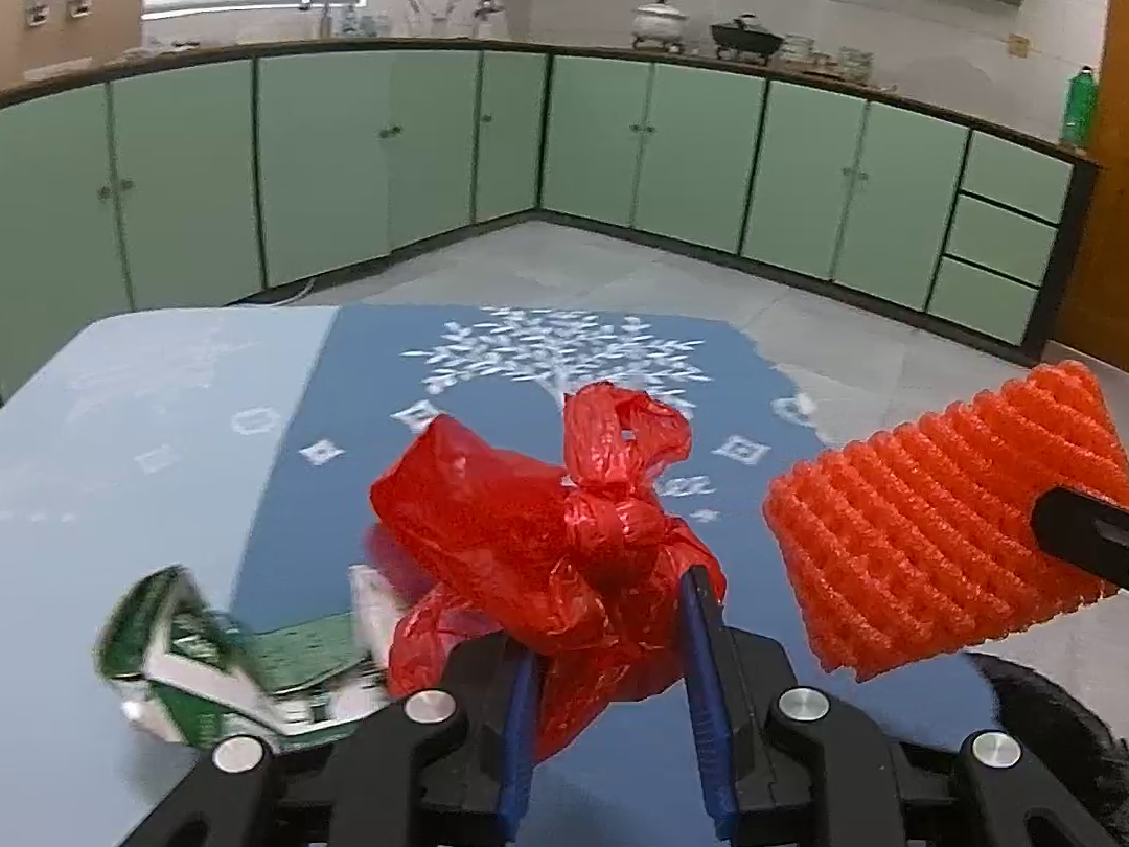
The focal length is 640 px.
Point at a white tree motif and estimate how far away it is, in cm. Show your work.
Position in the image: (563, 351)
Edge pixels: (431, 348), (697, 368)
Apparent span = √((697 - 431)² + (368 - 348)²) = 267 px
True span ≈ 19.0 cm
Distance = focal length · true span / apparent span = 640 · 19.0 / 267 = 45.5 cm
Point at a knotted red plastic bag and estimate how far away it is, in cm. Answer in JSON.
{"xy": [575, 558], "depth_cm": 10.7}
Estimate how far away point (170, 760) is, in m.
0.16
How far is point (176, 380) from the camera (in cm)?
36.8
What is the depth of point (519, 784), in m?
0.07
